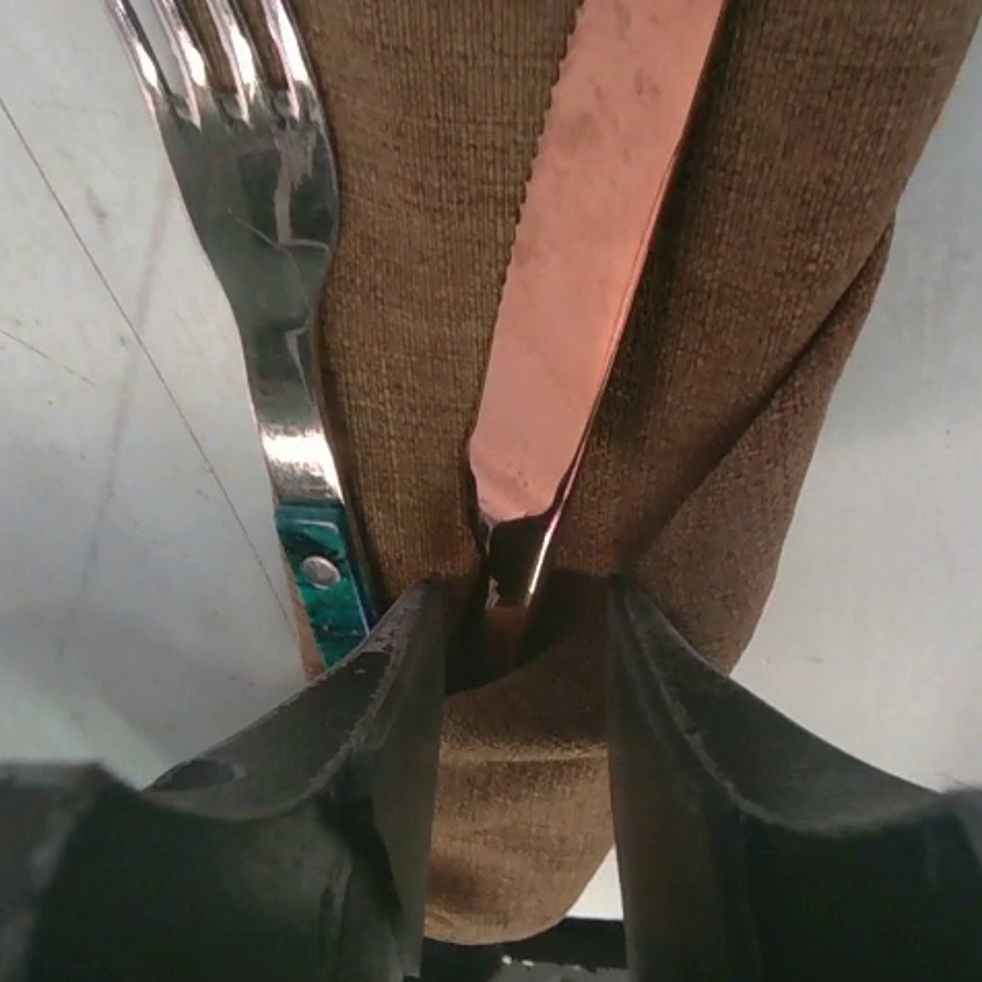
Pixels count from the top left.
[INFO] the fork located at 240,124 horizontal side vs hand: left
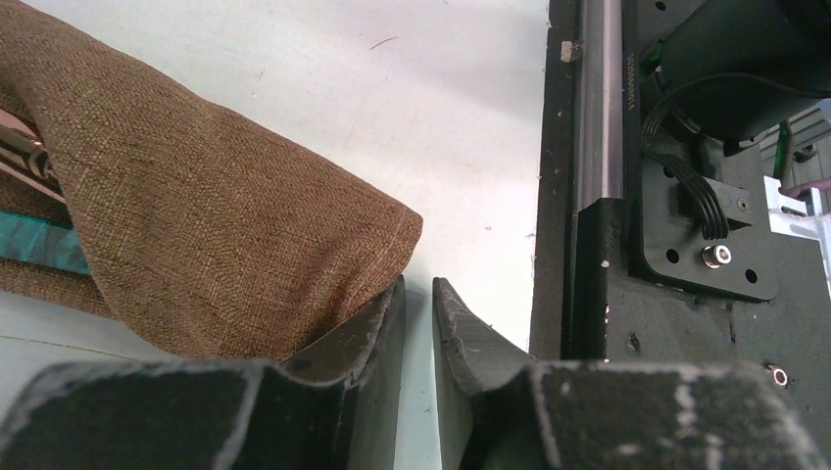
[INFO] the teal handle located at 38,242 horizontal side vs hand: left
